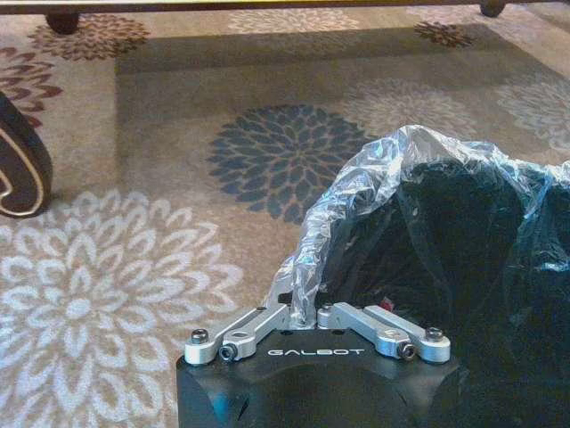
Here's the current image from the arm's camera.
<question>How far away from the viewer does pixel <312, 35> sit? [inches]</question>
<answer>44.8 inches.</answer>
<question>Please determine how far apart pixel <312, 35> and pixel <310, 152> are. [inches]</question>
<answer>23.5 inches.</answer>
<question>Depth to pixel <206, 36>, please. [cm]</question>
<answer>106.7 centimeters.</answer>
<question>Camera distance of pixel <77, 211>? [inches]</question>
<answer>23.4 inches.</answer>
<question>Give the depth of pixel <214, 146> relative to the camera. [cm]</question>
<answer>73.5 centimeters.</answer>
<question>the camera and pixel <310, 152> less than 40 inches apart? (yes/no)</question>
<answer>Yes.</answer>
